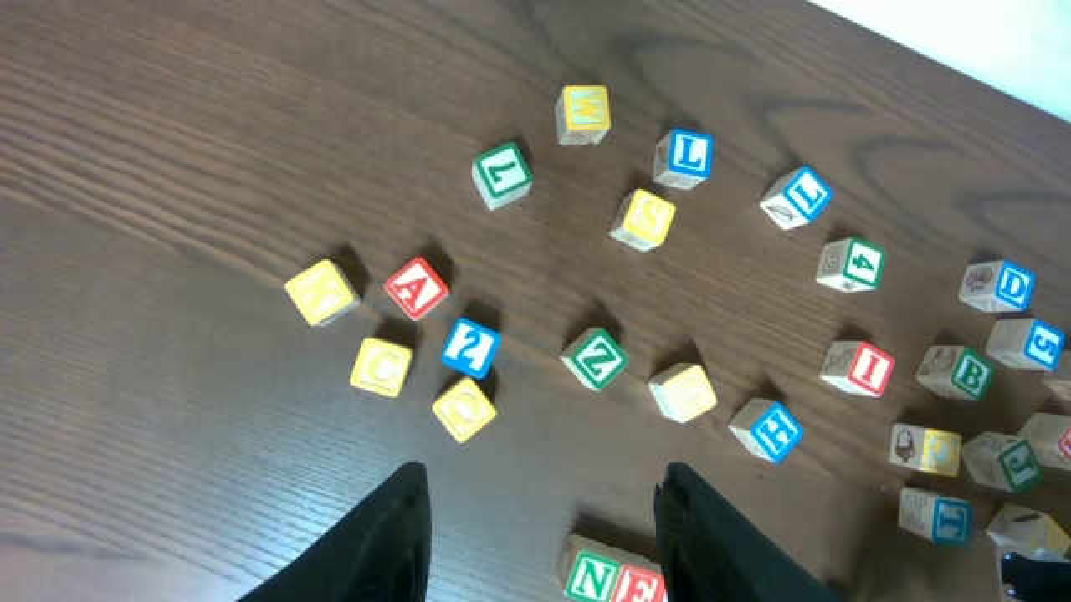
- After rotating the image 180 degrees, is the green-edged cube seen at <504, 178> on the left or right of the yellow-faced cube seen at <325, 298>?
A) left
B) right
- A
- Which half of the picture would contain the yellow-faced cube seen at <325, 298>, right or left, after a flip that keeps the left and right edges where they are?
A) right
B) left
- B
